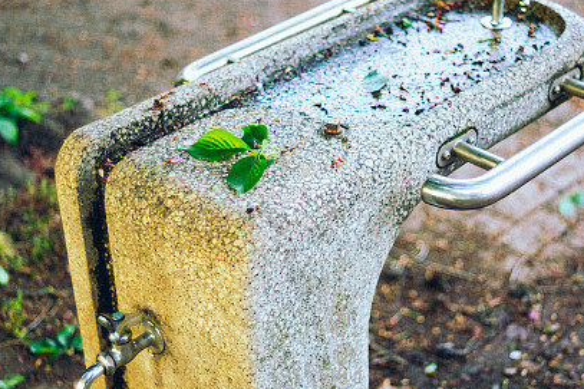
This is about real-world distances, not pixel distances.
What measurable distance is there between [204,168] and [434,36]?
3.29ft

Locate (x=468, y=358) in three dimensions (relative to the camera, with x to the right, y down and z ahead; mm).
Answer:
(656, 608, 3071)

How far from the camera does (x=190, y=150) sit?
5.52 ft

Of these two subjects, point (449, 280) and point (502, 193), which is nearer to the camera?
point (502, 193)

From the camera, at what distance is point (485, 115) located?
1.92 metres

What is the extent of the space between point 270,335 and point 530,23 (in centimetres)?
139

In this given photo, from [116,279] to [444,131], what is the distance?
769mm

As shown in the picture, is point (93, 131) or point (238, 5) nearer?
point (93, 131)

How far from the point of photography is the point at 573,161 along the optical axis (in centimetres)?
401

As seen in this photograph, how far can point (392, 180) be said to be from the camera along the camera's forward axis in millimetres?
1699

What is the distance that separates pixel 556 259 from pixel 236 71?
76.8 inches

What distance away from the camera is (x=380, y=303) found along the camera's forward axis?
3.35 m

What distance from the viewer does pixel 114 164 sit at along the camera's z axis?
5.79 ft

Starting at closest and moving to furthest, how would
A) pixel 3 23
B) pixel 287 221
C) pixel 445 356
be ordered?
1. pixel 287 221
2. pixel 445 356
3. pixel 3 23

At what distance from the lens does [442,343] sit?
3.14m

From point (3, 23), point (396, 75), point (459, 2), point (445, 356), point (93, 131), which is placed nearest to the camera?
point (93, 131)

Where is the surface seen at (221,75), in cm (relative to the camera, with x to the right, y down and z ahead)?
(-17, -29, 206)

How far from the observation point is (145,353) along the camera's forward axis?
179 centimetres

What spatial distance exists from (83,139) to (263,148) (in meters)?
0.37

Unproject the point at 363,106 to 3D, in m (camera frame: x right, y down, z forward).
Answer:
(0.17, -0.21, 2.00)

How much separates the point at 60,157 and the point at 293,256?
56 cm

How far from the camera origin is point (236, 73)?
2065 millimetres

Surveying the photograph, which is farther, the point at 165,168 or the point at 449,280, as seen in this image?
the point at 449,280
